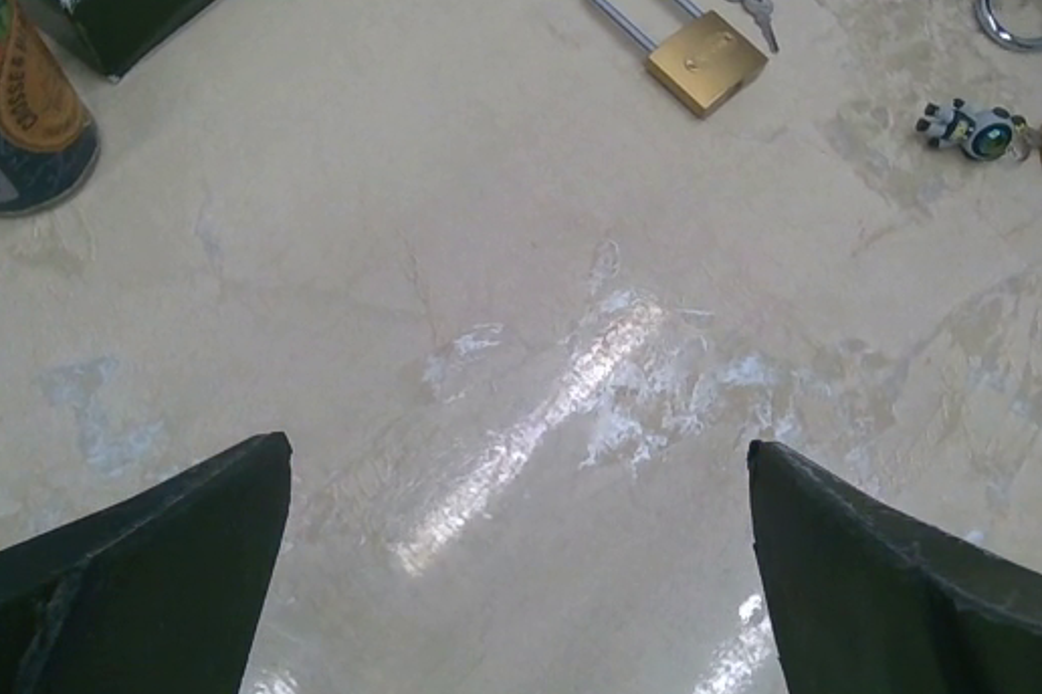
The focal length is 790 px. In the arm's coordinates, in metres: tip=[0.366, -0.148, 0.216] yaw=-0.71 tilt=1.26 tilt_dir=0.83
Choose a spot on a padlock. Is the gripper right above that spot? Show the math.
Padlock: pixel (705, 61)
Spot straight below the gripper: (488, 579)
Error right in the picture ≈ 0.110 m
Error up in the picture ≈ 0.274 m
Picture right, in the arm's axes = (cos(yaw), sin(yaw)) = (cos(-0.71), sin(-0.71)) = (0.758, -0.652)
Picture up, in the arm's axes = (-sin(yaw), cos(yaw)) = (0.652, 0.758)
Move = error right × picture right + error up × picture up = 0.110 × (0.758, -0.652) + 0.274 × (0.652, 0.758) = (0.262, 0.136) m
Goal = tip + move = (0.366, -0.148) + (0.262, 0.136) = (0.628, -0.012) m
Length of the move = √(0.262² + 0.136²) = 0.295 m
Lined up (within 0.02 m)? 0.295 ≥ 0.02, so no
